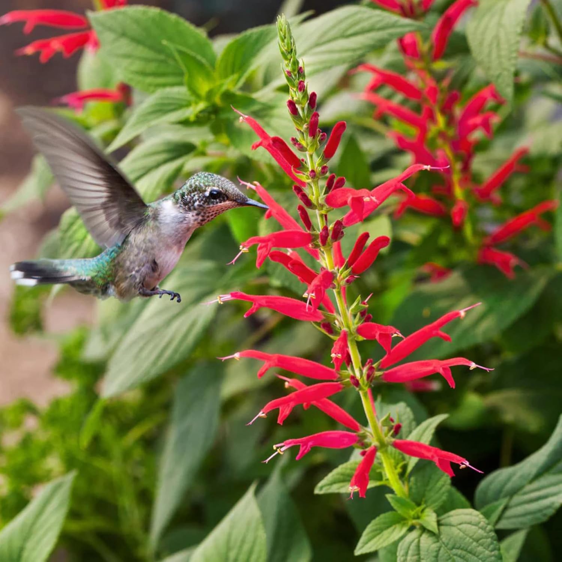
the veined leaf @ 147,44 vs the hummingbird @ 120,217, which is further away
It would be the veined leaf.
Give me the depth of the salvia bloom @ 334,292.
Maybe 30.5 cm.
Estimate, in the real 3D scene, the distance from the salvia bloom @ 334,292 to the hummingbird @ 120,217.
roughly 7.9 cm
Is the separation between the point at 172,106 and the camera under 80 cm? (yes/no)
Yes.
